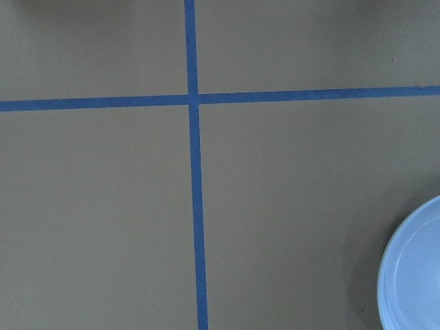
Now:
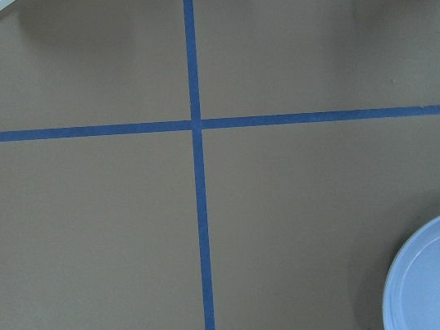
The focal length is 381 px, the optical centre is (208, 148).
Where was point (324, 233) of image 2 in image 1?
[320, 213]
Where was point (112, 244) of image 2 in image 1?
[104, 220]
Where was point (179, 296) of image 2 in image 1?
[172, 274]
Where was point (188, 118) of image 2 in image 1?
[185, 92]
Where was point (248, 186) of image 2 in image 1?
[245, 163]
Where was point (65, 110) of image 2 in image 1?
[56, 81]
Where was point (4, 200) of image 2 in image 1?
out of view
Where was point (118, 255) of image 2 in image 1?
[110, 231]
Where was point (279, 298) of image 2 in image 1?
[274, 277]
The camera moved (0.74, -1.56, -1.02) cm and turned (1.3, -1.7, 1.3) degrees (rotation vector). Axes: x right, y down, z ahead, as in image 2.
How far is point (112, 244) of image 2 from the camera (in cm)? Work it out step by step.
Same point in image 1: (104, 220)
Lens distortion: small
Without the rotation = (104, 220) rotated by (-1.3, 1.7, -1.3) degrees = (117, 231)
Disparity in y = 231 − 244 = -13 px
Pixels from centre = 231 − 148 = 83 px
Depth = (focal length × move down − pixels from centre × move ahead) / disparity = (381 × (-1.56) − 83 × (-1.02)) / (-13) = (-594.36 − (-84.66)) / (-13) = -509.7 / (-13) = 39.2 cm
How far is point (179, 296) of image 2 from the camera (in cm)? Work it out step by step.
Same point in image 1: (172, 274)
Lens distortion: small
Without the rotation = (172, 274) rotated by (-1.3, 1.7, -1.3) degrees = (186, 284)
Disparity in y = 284 − 296 = -12 px
Pixels from centre = 284 − 148 = 136 px
Depth = (focal length × move down − pixels from centre × move ahead) / disparity = (381 × (-1.56) − 136 × (-1.02)) / (-12) = (-594.36 − (-138.72)) / (-12) = -455.64 / (-12) = 38.0 cm
